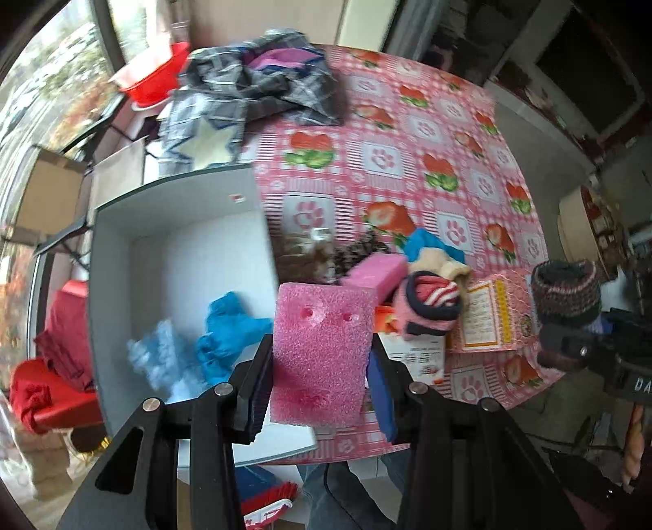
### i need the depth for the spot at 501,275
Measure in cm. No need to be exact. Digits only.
19

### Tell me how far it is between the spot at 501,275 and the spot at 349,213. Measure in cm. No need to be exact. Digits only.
22

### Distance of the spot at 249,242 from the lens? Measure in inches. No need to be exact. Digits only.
12

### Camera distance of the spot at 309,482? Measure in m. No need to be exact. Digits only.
0.40

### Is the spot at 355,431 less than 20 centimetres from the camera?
no

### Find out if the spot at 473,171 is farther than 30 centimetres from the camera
yes

